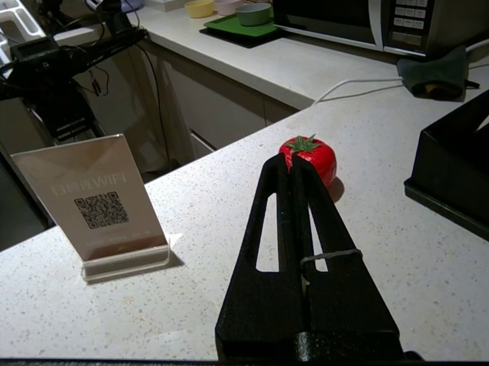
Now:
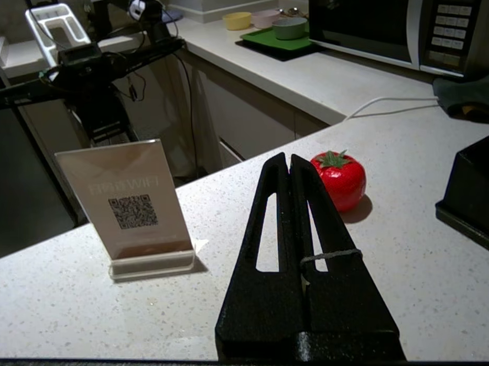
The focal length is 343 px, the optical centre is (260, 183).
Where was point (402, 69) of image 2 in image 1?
[367, 51]
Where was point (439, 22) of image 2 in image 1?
[400, 2]
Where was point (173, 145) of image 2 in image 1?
[143, 139]
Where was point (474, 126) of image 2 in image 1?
[437, 104]
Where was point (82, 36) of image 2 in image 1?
[36, 30]
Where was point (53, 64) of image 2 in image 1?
[6, 61]
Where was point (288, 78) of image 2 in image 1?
[255, 65]
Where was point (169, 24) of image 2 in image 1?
[129, 14]
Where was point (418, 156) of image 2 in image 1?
[386, 136]
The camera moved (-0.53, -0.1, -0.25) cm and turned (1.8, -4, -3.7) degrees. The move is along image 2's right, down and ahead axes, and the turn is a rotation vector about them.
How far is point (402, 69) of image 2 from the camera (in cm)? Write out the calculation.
Match in image 1: (367, 51)
Lens distortion: small
Without the rotation = (367, 51) rotated by (-1.8, 4, 3.7) degrees = (401, 68)
Disparity in x = 401 - 402 = -1 px, too small to triangulate
Depth ≈ 80.2 cm
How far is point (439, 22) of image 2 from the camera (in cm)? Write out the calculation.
Match in image 1: (400, 2)
Lens distortion: small
Without the rotation = (400, 2) rotated by (-1.8, 4, 3.7) degrees = (438, 20)
Disparity in y = 20 - 22 = -2 px, too small to triangulate
Depth ≈ 63.9 cm
